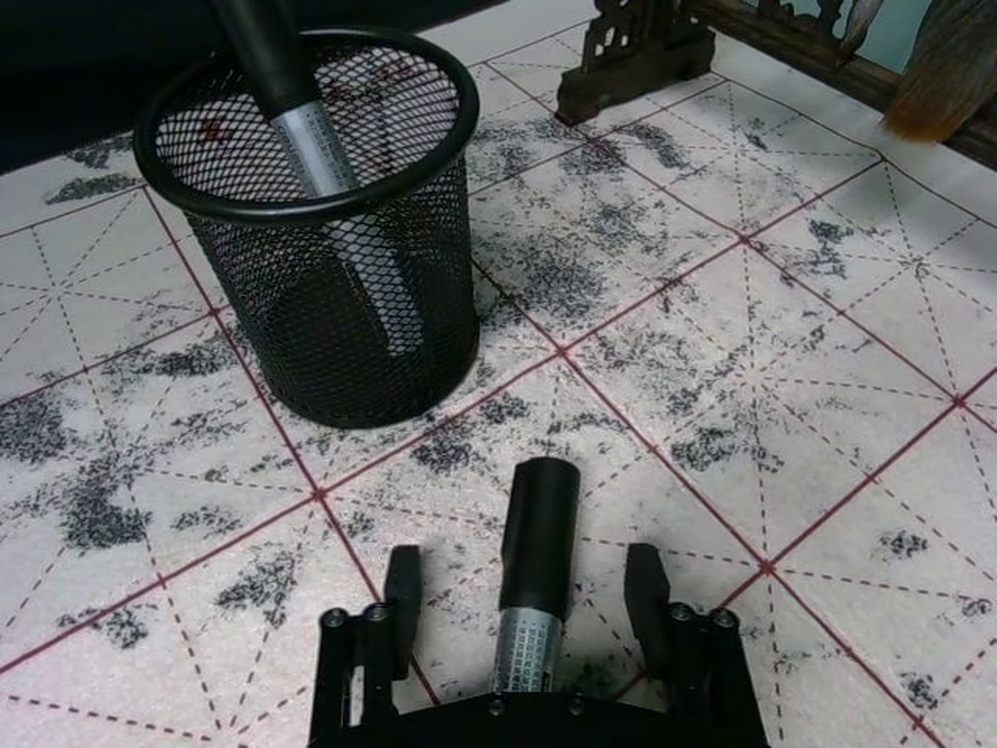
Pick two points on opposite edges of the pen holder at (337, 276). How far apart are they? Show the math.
Actual size ≈ 7.8 cm
Edge pixels: (225, 288), (464, 147)
Apparent size = √((464 − 225)² + (288 − 147)²) = 277 px
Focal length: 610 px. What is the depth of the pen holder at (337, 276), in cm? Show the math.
Distance = focal length × actual size / apparent size = 610 × 7.8 / 277 = 17.2 cm
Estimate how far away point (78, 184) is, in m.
0.288
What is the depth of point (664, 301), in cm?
24.7
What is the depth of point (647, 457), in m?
0.207
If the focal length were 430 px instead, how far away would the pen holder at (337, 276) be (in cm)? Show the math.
Distance = focal length × actual size / apparent size = 430 × 7.8 / 277 = 12.1 cm
